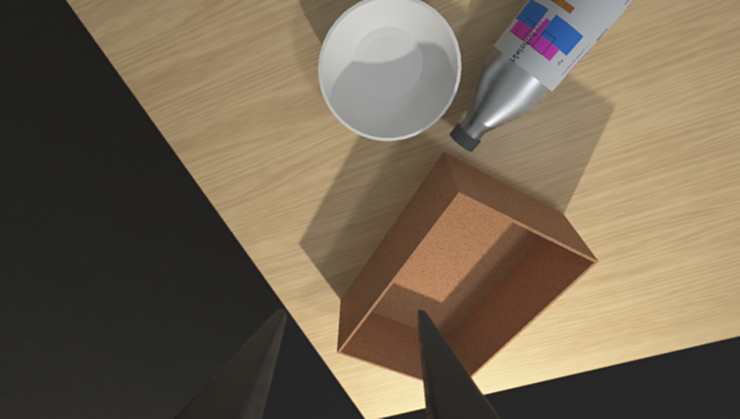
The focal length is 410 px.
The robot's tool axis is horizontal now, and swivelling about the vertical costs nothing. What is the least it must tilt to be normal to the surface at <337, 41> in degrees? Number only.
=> 31
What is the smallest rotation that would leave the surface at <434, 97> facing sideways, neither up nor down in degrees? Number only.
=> 33
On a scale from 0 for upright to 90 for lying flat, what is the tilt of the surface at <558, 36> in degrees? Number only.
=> 75
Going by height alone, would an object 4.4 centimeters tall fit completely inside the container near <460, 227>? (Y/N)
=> Y
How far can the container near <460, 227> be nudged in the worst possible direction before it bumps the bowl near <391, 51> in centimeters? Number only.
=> 5.2
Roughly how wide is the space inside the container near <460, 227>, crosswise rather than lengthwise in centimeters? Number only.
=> 17.5
